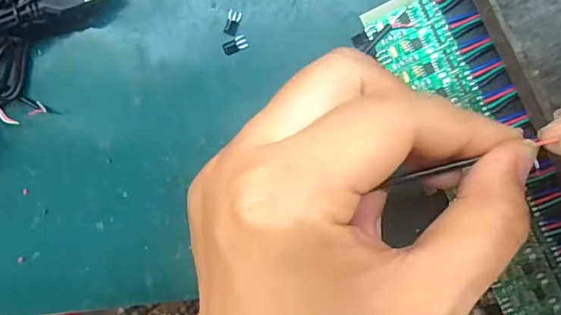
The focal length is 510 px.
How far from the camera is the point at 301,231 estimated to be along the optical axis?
11.8 cm

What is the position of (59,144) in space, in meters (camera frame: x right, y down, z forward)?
(-0.119, -0.007, 0.274)

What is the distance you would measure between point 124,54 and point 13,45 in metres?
0.06

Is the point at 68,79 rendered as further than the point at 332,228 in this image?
Yes

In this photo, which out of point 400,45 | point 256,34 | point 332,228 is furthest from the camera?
point 256,34

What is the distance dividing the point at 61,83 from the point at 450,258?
8.76 inches

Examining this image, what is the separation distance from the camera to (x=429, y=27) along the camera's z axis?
218 mm

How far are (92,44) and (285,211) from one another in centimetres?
19.1

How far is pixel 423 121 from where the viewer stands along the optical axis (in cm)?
13.3

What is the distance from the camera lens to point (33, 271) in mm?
281

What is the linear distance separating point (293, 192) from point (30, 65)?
8.35 inches

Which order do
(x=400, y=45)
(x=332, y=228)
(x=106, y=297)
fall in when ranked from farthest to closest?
(x=106, y=297) > (x=400, y=45) > (x=332, y=228)

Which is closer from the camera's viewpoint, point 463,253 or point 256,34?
point 463,253

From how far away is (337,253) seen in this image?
123 mm

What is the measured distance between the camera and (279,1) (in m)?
0.25

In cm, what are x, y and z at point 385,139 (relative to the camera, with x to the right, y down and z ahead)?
(2.7, -0.5, 12.8)

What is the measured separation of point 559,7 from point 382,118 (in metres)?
0.11

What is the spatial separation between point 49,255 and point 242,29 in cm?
16.1

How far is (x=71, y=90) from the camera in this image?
27.0 centimetres

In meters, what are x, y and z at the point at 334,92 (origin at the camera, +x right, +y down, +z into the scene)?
(0.015, -0.019, 0.144)

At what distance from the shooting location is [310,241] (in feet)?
0.39

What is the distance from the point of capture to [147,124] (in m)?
0.26

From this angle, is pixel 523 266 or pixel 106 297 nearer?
pixel 523 266
